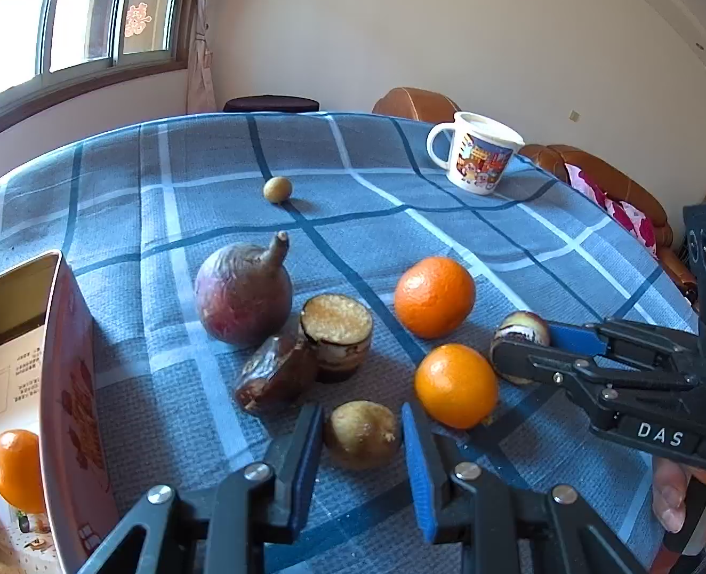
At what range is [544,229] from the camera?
1.199 feet

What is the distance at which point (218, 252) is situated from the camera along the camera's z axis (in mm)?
147

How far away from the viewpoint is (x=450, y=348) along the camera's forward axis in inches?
5.51

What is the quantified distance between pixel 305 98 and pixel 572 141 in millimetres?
2247

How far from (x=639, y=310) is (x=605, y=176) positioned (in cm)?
268.6

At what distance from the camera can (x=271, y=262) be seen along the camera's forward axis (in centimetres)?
14.2

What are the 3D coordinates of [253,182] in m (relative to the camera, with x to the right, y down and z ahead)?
(-0.100, -0.108, 0.308)

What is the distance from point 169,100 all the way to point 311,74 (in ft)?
3.30

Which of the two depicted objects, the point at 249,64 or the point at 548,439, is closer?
the point at 548,439

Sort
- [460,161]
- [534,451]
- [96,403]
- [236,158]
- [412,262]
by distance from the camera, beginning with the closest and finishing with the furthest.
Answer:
[96,403]
[534,451]
[412,262]
[236,158]
[460,161]

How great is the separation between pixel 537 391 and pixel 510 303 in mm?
75

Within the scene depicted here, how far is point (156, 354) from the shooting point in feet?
0.47

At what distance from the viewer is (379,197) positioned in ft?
1.07

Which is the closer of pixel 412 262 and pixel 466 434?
pixel 466 434

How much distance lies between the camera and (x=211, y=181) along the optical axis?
0.29 meters

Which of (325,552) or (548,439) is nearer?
(325,552)

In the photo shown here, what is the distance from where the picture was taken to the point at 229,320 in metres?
0.14

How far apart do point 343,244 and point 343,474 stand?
0.17 m

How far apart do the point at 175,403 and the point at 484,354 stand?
17.1 cm

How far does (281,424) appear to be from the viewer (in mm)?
129

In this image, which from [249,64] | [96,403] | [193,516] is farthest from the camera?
[249,64]

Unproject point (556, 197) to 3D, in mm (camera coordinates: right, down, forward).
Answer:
(294, -140, 398)

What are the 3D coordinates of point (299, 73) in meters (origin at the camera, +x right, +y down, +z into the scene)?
(-0.391, -1.576, 2.002)
